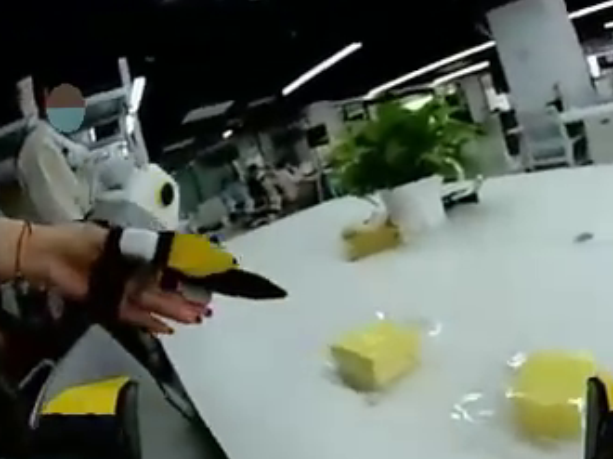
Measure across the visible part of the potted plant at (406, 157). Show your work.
True size ≈ 27.4 cm
Edges: (380, 196), (442, 104)
Size in the image = sqrt((442 - 380)^2 + (196 - 104)^2) = 111 px
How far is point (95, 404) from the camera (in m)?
0.076
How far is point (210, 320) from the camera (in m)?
0.772
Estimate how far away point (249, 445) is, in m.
0.343
